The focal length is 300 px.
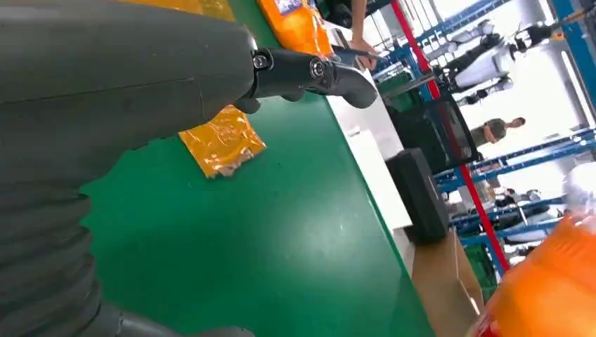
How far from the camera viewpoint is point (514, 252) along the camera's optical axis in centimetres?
247.2

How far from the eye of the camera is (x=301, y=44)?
56.7 centimetres

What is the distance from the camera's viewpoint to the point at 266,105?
481 millimetres

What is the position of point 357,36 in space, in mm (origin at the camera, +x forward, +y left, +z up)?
(988, -181, 440)

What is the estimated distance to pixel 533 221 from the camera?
7.213 ft

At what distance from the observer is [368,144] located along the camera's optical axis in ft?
2.355

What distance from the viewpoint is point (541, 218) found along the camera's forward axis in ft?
7.170

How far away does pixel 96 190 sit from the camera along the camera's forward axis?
241mm

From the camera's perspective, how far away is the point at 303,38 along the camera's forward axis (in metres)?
0.563

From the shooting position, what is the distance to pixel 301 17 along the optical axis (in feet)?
1.800
